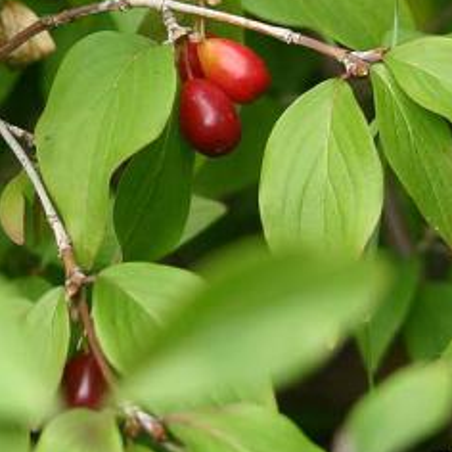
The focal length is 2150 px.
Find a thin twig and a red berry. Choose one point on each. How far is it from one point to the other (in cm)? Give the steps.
Thin twig: at (50, 23), depth ≈ 54.0 cm
Red berry: at (209, 117), depth ≈ 52.5 cm
Difference across the image ≈ 4.6 cm
Depth difference = 54.0 - 52.5 = 1.5 cm
Total distance = √(difference across the image² + depth difference²) = √(4.6² + 1.5²) = 4.8 cm
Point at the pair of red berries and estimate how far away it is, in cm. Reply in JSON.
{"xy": [217, 90], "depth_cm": 52.8}
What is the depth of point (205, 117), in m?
0.525
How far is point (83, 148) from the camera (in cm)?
51.6
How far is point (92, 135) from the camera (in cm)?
51.6
